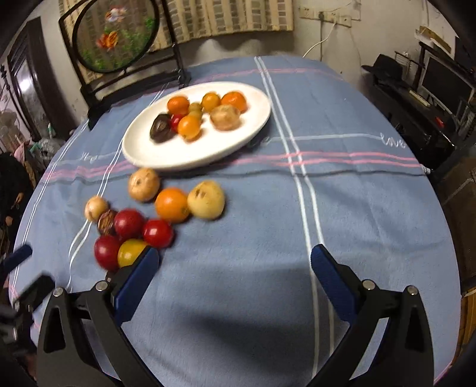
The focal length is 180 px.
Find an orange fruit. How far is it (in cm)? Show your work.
Pixel: (171, 204)
Edges: (168, 187), (174, 222)
Span in the image = √((174 - 168)² + (222 - 187)²) = 36 px
True span ≈ 3.7 cm
Distance from the camera = focal length · true span / span in the image = 180 · 3.7 / 36 = 18.5 cm
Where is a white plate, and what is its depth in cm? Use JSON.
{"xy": [172, 155], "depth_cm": 25.8}
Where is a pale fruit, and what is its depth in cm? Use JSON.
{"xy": [144, 182], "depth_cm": 20.5}
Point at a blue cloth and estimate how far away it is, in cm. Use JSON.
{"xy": [233, 308], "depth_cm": 13.5}
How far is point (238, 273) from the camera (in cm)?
15.4
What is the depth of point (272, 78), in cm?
36.6
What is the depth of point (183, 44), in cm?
78.4
